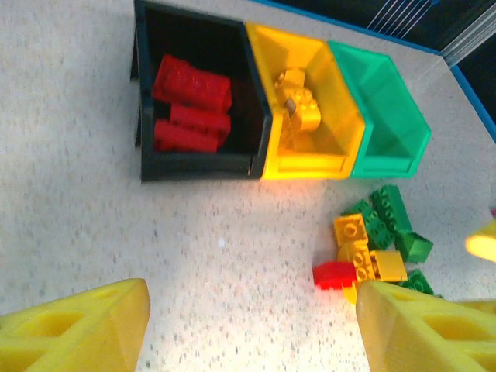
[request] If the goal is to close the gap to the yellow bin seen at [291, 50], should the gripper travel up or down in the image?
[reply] Up
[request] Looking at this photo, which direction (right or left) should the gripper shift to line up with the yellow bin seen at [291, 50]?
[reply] Right
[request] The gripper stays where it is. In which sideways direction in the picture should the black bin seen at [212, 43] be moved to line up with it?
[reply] Right
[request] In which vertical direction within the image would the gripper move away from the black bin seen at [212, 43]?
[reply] Down
